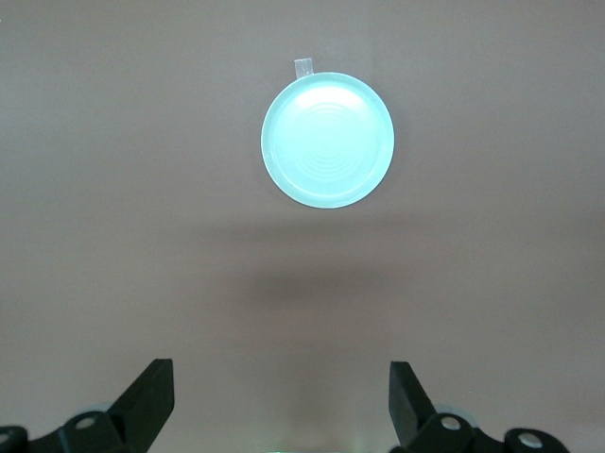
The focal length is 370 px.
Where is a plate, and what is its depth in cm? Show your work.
Pixel: (326, 136)
Edge pixels: (327, 73), (327, 208)
Span in pixels = 208 - 73 = 135 px
Real span ≈ 18.6 cm
Distance from the camera = focal length * real span / span in pixels = 370 * 18.6 / 135 = 51.0 cm
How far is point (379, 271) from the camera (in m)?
0.567
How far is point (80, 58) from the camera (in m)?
0.499
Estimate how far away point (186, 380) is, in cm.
62.7
